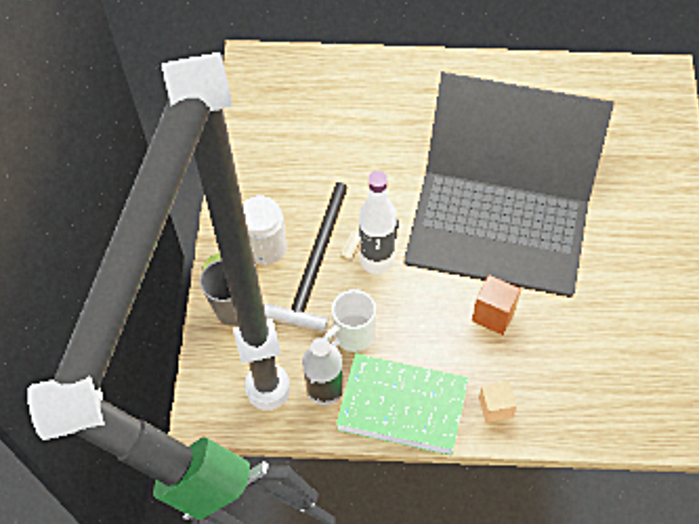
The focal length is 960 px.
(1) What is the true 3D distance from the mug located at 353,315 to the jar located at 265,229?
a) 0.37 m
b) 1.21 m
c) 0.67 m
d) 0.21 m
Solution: d
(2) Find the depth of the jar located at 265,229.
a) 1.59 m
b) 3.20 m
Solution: a
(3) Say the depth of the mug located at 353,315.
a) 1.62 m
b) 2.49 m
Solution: a
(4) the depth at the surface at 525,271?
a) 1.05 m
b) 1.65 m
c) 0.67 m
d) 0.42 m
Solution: b
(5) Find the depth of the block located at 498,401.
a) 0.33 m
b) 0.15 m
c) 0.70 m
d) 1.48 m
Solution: d
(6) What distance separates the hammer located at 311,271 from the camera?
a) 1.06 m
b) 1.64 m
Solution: b
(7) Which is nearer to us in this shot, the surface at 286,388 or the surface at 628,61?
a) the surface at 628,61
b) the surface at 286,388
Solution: b
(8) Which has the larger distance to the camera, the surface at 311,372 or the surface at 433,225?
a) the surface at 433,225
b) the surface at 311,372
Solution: a
